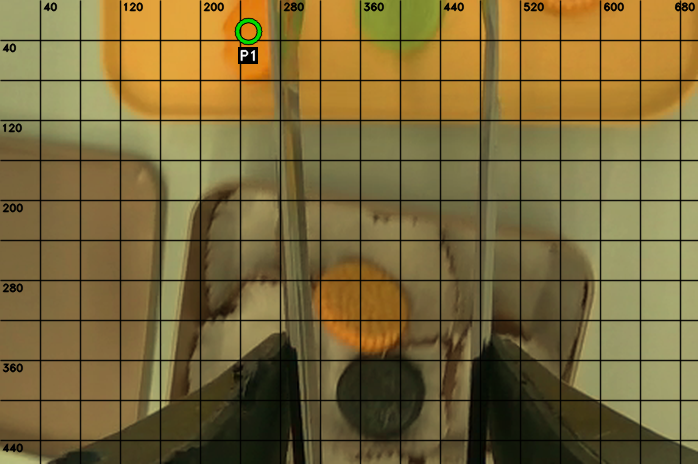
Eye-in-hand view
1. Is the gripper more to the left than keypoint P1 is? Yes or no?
No.
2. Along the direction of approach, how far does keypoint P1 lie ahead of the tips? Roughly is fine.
Approximately 8 in.
